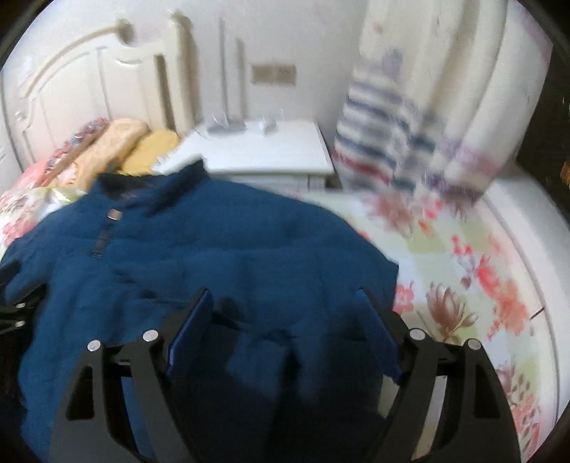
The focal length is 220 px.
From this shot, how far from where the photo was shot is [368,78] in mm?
474

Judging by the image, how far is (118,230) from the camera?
7.36 inches

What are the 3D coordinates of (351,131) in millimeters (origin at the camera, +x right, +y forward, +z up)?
(204, 593, 311)

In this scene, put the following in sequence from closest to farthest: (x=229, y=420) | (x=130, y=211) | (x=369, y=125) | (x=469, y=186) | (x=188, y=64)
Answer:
1. (x=229, y=420)
2. (x=130, y=211)
3. (x=469, y=186)
4. (x=369, y=125)
5. (x=188, y=64)

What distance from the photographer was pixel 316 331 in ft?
0.402

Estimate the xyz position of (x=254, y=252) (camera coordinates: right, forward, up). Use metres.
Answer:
(-0.021, 0.161, -0.013)

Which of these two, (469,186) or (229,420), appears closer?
(229,420)

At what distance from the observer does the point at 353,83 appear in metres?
0.537

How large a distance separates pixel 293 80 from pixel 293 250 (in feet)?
2.783

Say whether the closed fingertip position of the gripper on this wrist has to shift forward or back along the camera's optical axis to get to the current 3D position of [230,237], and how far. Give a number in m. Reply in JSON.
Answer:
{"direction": "forward", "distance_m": 0.052}

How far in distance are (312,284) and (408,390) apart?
0.105m

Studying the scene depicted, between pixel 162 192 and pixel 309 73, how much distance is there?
2.672 feet

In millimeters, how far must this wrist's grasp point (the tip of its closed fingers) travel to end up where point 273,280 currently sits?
21

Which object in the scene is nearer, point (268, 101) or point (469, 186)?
point (469, 186)

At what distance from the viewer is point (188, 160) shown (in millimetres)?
630

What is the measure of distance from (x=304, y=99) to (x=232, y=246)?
2.794 feet

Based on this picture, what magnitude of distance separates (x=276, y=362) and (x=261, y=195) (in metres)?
0.160

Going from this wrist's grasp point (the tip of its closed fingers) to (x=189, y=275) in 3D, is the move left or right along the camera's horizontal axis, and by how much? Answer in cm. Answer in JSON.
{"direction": "left", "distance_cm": 6.9}

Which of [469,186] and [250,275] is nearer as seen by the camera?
[250,275]

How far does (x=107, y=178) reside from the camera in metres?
0.249

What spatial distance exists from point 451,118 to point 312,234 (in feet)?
0.906

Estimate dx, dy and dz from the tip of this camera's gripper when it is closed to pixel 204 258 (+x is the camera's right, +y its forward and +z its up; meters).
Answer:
(-0.060, 0.028, 0.019)

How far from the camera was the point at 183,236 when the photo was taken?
183 mm

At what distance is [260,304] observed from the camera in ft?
0.443

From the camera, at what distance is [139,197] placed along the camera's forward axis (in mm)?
201

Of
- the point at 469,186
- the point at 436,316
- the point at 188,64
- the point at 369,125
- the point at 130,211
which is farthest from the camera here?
the point at 188,64

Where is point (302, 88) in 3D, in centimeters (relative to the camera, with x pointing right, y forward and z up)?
(7.7, 75.7, 59.8)
